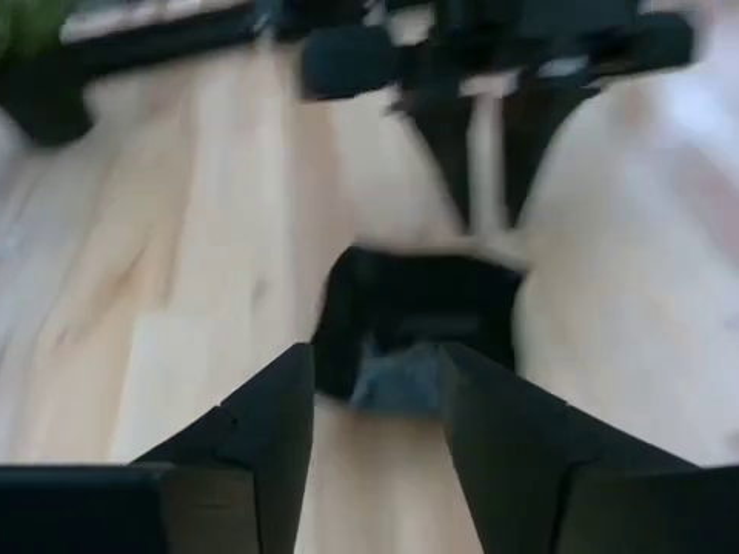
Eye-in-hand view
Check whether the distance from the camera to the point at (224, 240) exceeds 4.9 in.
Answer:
Yes.
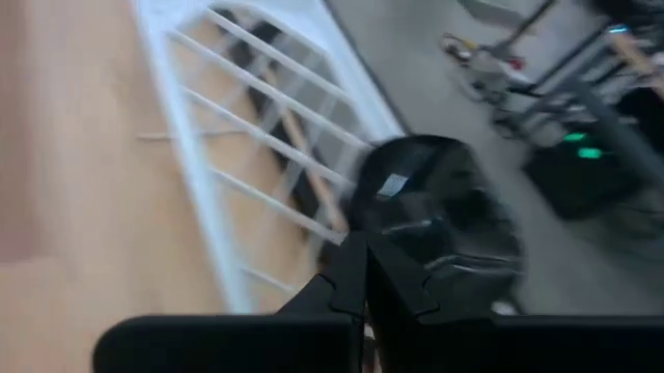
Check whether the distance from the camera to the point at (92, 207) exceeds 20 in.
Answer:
No.
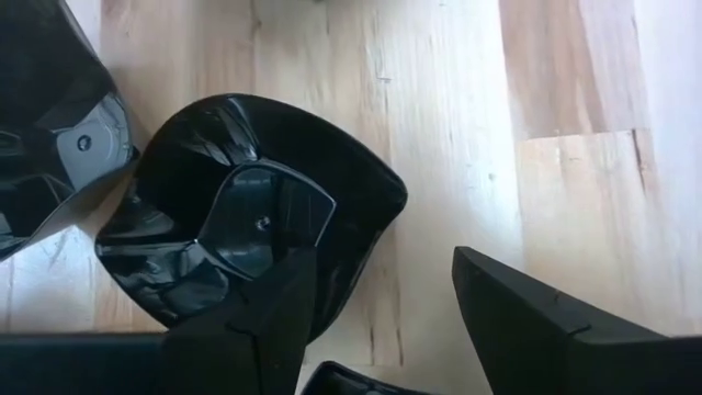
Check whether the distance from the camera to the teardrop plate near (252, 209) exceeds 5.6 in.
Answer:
No.
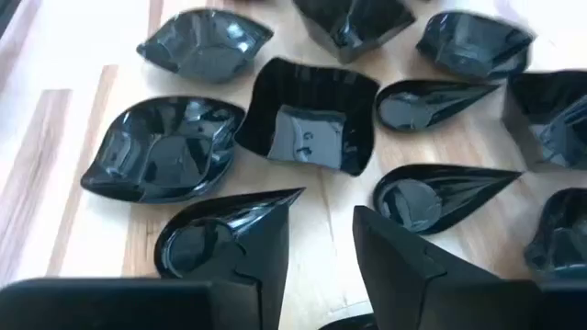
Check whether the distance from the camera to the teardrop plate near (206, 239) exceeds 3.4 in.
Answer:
Yes.
